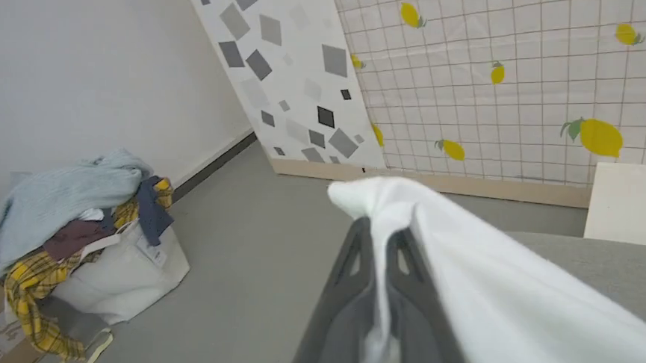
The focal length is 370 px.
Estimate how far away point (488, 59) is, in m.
0.799
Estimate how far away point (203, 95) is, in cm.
161.2
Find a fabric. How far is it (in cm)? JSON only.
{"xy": [48, 201], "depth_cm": 91.2}
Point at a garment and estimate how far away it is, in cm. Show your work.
Position in the image: (154, 217)
Endpoints: (145, 179), (160, 235)
Apparent span = √((160 - 145)² + (235 - 179)²) = 58 px
Real span ≈ 16.7 cm
Distance = focal length × real span / apparent span = 370 × 16.7 / 58 = 106.5 cm
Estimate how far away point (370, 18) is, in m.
0.874
